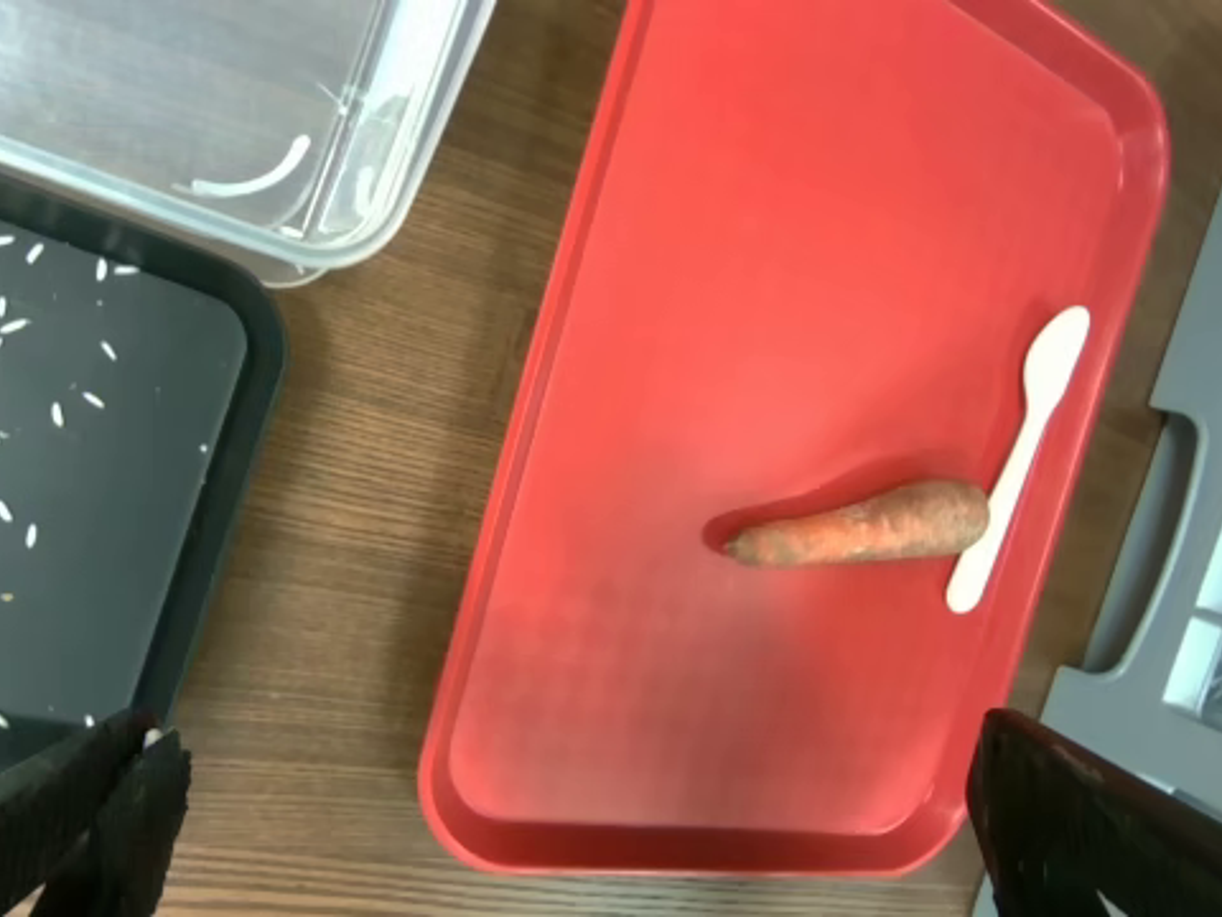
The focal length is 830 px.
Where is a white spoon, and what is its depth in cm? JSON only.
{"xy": [1060, 345], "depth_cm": 39.6}
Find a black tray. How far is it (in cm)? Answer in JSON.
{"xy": [113, 594], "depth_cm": 26.1}
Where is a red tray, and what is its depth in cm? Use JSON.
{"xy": [871, 187], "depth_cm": 35.0}
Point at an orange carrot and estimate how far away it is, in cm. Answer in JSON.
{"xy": [922, 520], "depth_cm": 35.5}
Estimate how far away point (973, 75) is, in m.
0.362
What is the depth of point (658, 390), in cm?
32.7
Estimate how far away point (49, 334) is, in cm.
24.3
